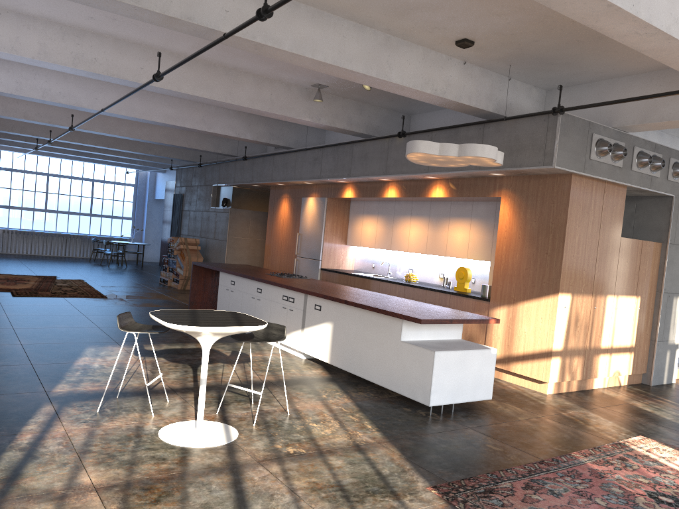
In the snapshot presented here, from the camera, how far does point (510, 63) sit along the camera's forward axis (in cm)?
710

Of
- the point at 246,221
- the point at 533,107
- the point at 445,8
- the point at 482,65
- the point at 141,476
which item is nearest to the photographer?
the point at 141,476

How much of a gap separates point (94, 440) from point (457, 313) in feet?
12.7

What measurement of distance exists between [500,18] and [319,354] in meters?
4.38

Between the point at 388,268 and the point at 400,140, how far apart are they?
274 centimetres

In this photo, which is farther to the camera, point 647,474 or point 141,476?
point 647,474

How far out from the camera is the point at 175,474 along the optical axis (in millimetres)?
3934

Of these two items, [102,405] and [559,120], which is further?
[559,120]

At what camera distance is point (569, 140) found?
678cm

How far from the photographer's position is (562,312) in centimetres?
718

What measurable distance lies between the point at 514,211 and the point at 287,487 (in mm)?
5059

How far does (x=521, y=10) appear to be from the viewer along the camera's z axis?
218 inches

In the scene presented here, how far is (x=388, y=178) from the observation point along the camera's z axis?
9578 mm

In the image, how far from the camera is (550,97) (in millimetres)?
8042

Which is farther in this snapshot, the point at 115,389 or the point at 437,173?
the point at 437,173

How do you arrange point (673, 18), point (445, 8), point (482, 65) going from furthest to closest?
1. point (482, 65)
2. point (445, 8)
3. point (673, 18)

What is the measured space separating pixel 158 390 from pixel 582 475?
13.0ft

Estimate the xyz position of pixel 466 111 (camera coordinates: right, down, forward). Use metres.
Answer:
(1.32, -2.02, 7.60)

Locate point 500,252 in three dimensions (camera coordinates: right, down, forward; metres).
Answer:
(1.83, -0.20, 7.87)

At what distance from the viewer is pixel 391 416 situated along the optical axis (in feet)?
18.7

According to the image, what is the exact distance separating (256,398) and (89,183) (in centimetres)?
1939

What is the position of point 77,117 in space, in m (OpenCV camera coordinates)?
(-6.14, -3.21, 12.57)

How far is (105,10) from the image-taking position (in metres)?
5.14
